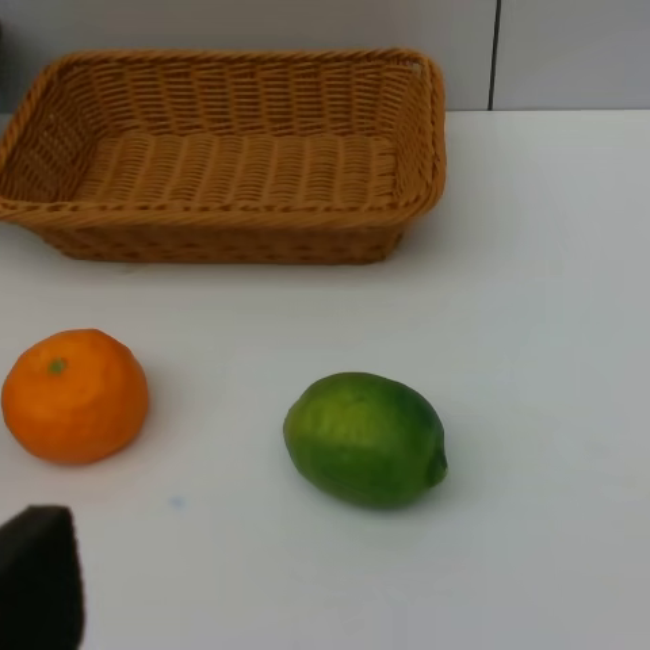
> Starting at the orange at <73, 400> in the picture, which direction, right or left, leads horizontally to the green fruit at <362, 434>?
right
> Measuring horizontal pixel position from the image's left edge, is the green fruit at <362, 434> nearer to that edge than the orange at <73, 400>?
no
